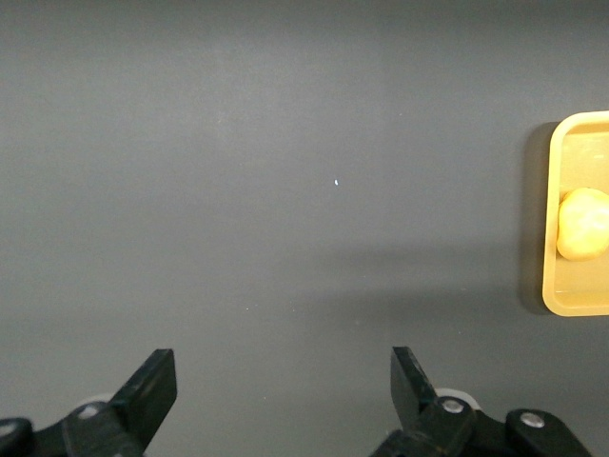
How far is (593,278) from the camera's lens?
49.9 cm

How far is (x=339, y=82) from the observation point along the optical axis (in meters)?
0.47

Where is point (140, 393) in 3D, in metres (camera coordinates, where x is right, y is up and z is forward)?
(-0.055, -0.053, 0.119)

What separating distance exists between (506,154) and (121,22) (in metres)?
0.53

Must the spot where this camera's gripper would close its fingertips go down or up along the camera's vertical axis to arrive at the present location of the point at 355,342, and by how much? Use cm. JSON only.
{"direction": "down", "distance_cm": 9.6}

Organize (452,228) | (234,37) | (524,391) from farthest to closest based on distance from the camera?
(524,391) > (452,228) > (234,37)

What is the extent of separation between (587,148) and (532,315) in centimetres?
23.4

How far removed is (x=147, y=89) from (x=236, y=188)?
0.563ft

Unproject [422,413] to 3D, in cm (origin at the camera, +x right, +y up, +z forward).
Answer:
(3.4, -5.4, 10.8)

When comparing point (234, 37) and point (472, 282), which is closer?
point (234, 37)

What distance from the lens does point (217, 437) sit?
568 millimetres

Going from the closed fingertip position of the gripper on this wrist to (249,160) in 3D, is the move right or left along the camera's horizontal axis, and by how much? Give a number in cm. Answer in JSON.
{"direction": "left", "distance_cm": 6.6}

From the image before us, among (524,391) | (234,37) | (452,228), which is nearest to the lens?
(234,37)

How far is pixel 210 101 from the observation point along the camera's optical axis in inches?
18.85

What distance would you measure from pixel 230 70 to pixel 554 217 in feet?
1.48

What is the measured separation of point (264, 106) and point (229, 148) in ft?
0.23

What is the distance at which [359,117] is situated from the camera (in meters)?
0.48

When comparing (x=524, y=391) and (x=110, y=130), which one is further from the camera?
(x=524, y=391)

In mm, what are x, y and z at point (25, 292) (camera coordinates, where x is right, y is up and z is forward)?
(-414, -88, 536)

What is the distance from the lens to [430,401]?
0.11 m

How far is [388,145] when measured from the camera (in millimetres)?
481

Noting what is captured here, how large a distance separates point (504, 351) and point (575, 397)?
5.07 inches

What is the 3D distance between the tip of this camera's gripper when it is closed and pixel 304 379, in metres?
0.41

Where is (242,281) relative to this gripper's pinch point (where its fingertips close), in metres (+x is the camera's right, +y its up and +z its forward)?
(-0.082, -0.006, 0.357)

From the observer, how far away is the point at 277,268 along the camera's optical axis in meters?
0.52

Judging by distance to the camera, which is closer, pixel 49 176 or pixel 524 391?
pixel 49 176

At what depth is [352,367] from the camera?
0.54 m
